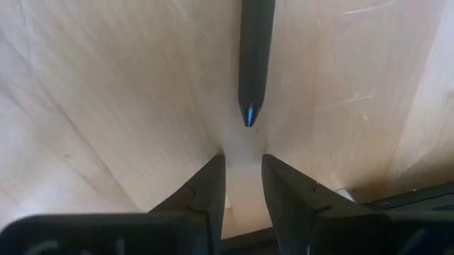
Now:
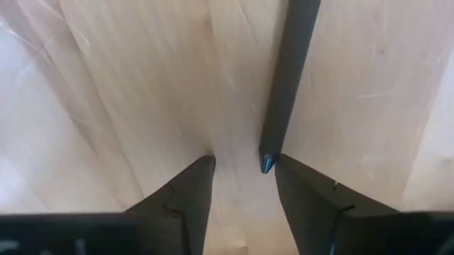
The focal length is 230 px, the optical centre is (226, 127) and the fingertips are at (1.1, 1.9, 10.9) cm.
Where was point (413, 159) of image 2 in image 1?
[414, 90]
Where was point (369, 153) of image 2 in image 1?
[362, 90]
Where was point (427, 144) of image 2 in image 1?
[430, 72]
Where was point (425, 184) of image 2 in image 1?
[425, 124]
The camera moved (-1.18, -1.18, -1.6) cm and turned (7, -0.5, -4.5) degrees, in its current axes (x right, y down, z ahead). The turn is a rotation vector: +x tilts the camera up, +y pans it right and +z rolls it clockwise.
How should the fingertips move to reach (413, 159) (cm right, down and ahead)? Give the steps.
Match in image 1: (414, 90)
Lens distortion: small
Corrected for the turn = (414, 90) rotated by (-7, 0.5, 4.5) degrees = (417, 133)
Disparity in y = 133 - 159 = -26 px
Pixels from centre = 133 - 127 = 6 px
Depth = (focal length · move down - pixels from centre · move ahead) / disparity = (230 · (-1.18) - 6 · (-1.6)) / (-26) = (-271.4 - (-9.6)) / (-26) = -261.8 / (-26) = 10.1 cm
Right of the camera ≈ 8.4 cm
Down from the camera ≈ 1.4 cm
From the fingertips = (right, down, depth) - fingertips = (8.4, 1.4, 10.1) - (1.1, 1.9, 10.9) = (7.3, -0.5, -0.8) cm
Is that point where the fingertips would close? no
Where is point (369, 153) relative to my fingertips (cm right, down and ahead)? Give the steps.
Match in image 1: (362, 90)
Lens distortion: small
Corrected for the turn = (362, 90) rotated by (-7, 0.5, 4.5) degrees = (365, 129)
Disparity in y = 129 - 153 = -24 px
Pixels from centre = 129 - 127 = 2 px
Depth = (focal length · move down - pixels from centre · move ahead) / disparity = (230 · (-1.18) - 2 · (-1.6)) / (-24) = (-271.4 - (-3.2)) / (-24) = -268.2 / (-24) = 11.2 cm
Right of the camera = (x - centre x) · depth / focal length = (369 - 226) · 11.2 / 230 = 7.0 cm
Down from the camera = (y - centre y) · depth / focal length = (153 - 127) · 11.2 / 230 = 1.3 cm
From the fingertips = (right, down, depth) - fingertips = (7.0, 1.3, 11.2) - (1.1, 1.9, 10.9) = (5.9, -0.6, 0.3) cm
Is that point where the fingertips would close? no
